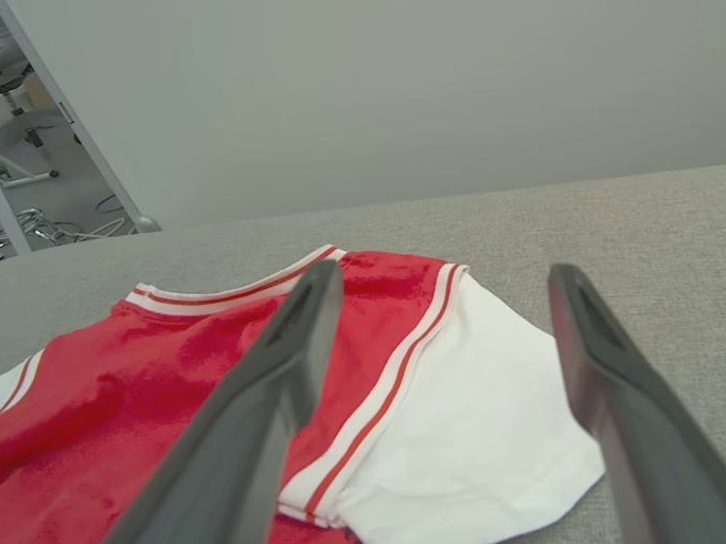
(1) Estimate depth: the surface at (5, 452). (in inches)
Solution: About 11.5 in from the camera.
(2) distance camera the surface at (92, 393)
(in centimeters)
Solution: 30.1 cm.
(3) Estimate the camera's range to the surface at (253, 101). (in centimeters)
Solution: I'd estimate 69.9 cm.
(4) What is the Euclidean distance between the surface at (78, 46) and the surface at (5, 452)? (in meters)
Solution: Looks like 0.644 m.
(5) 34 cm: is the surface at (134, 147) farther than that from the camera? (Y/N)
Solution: Y
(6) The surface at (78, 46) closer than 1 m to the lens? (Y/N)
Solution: Y
